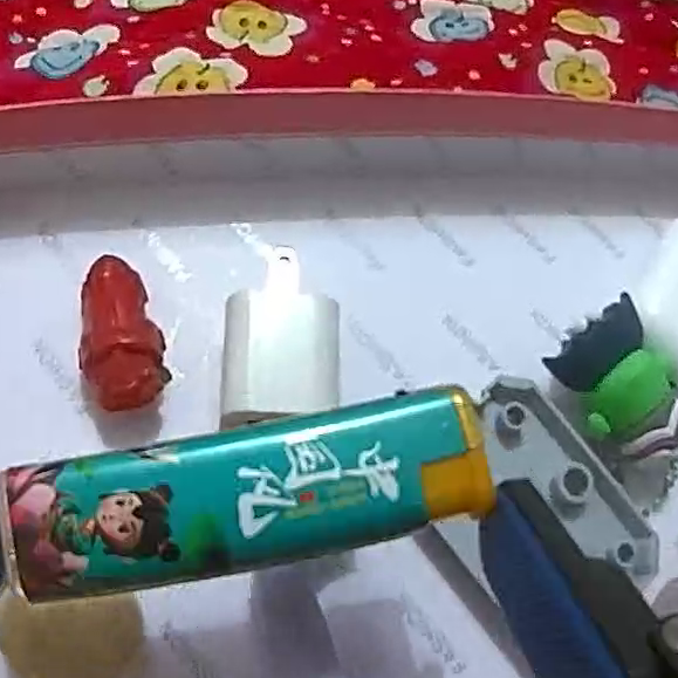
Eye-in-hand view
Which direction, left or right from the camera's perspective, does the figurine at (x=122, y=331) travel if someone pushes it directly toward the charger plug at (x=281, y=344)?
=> right
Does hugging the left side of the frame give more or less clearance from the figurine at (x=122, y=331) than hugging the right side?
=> less
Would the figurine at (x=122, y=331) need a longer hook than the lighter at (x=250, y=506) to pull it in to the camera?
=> yes
